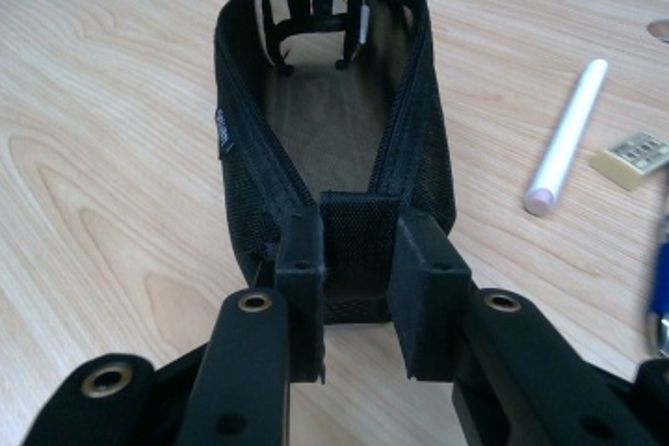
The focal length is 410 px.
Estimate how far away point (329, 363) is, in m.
0.152
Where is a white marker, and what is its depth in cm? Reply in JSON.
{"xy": [543, 190], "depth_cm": 18.9}
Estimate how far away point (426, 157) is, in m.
0.121
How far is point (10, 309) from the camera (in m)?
0.170
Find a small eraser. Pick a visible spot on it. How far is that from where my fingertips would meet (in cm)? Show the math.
Where the fingertips would meet: pixel (347, 246), depth ≈ 11.2 cm
Small eraser: pixel (642, 153), depth ≈ 20.2 cm
Ahead = object depth − fingertip depth = 20.2 − 11.2 = 9.0 cm
Right of the fingertips ≈ 15.6 cm
Down from the fingertips ≈ -4.1 cm
Straight-line distance = √(ahead² + right² + down²) = √(9.0² + 15.6² + (-4.1)²) = 18.5 cm
